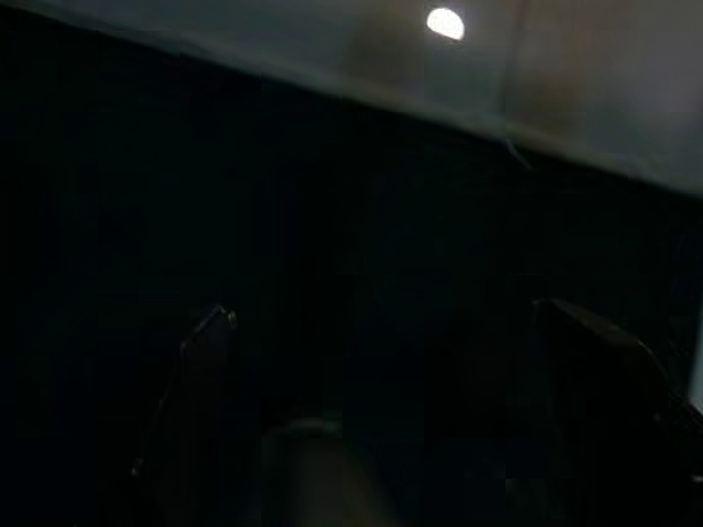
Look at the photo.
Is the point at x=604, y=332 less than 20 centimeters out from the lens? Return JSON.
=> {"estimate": true}
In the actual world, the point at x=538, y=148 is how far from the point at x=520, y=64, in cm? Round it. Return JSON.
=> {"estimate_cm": 13}
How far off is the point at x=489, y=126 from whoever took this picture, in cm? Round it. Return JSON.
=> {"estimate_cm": 73}
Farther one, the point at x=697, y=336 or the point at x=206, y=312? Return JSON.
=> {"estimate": "point at x=697, y=336"}
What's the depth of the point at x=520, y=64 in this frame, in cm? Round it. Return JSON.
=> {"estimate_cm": 75}
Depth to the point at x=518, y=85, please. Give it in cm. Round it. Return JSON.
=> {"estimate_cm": 75}
